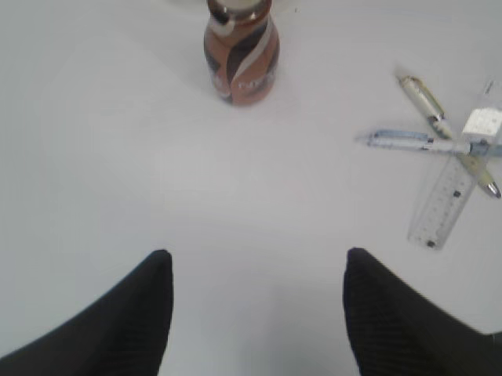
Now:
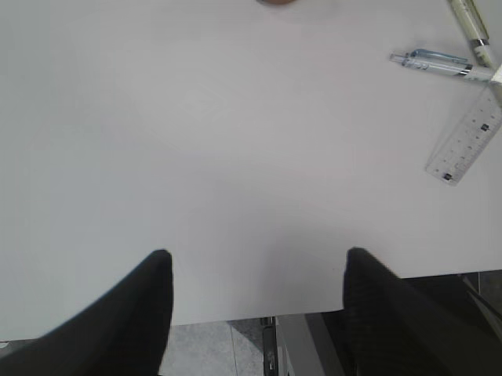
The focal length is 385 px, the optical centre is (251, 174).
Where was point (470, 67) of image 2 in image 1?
[431, 140]
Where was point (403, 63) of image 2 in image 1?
[368, 143]
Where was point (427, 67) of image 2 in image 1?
[392, 145]
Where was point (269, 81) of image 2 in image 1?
[248, 172]
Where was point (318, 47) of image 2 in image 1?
[290, 137]
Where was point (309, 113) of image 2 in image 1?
[289, 198]
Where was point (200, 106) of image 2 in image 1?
[185, 202]
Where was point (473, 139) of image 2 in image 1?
[448, 205]
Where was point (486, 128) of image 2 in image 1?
[458, 194]
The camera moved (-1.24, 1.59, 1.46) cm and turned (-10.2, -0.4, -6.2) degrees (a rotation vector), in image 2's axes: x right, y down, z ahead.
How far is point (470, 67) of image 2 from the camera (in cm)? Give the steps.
Match in image 1: (431, 140)
Lens distortion: small
With the camera's turn undone = (431, 140) rotated by (10.2, 0.4, 6.2) degrees = (446, 90)
Shift in x = 446 − 470 = -24 px
Pixels from centre = 446 − 251 = 195 px
Depth = (focal length × move right − pixels from centre × move ahead) / shift = (385 × (-1.24) − 195 × 1.46) / (-24) = (-477.4 − 284.7) / (-24) = -762.1 / (-24) = 31.8 cm
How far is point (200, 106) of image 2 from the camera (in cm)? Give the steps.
Match in image 1: (185, 202)
Lens distortion: small
With the camera's turn undone = (185, 202) rotated by (10.2, 0.4, 6.2) degrees = (189, 126)
Shift in y = 126 − 106 = 20 px
Pixels from centre = 126 − 174 = -48 px
Depth = (focal length × move down − pixels from centre × move ahead) / shift = (385 × 1.59 − (-48) × 1.46) / 20 = (612.15 − (-70.08)) / 20 = 682.23 / 20 = 34.1 cm
